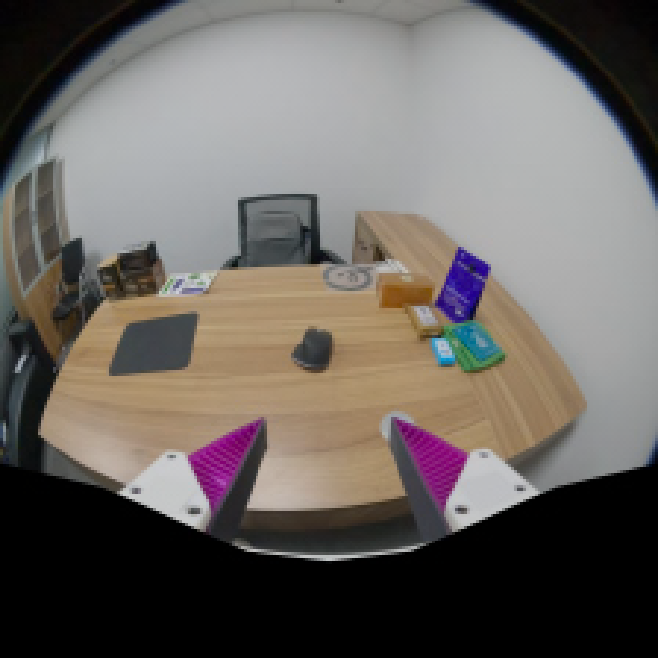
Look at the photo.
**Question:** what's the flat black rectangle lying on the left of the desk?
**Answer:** It looks like a mouse pad.

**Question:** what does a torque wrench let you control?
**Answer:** How tightly a fastener is turned

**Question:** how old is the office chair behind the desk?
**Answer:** Can't tell the chair's age from a photo.

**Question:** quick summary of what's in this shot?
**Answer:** A fisheye view of an office with a wooden desk holding a few small items, a chair behind it, and two gripper fingers with magenta ridged pads in the foreground.

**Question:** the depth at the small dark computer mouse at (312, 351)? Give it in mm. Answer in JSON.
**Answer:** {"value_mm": 526}

